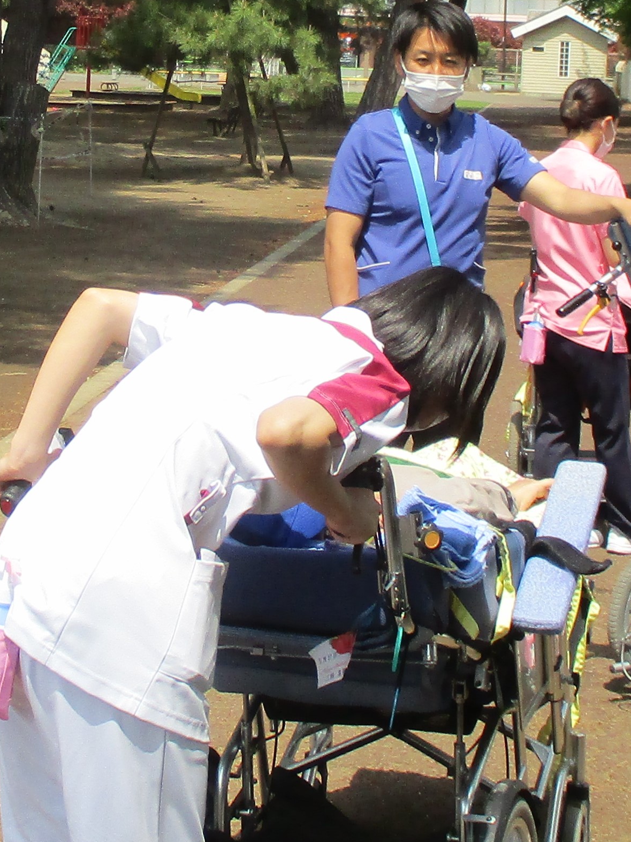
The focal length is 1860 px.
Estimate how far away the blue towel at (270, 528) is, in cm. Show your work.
Endpoints: (232, 528), (326, 530)
Actual size ≈ 17.0 cm
Apparent size = sqrt((326 - 232)^2 + (530 - 528)^2) = 94 px
Depth = focal length * actual size / apparent size = 1860 * 17.0 / 94 = 336.4 cm
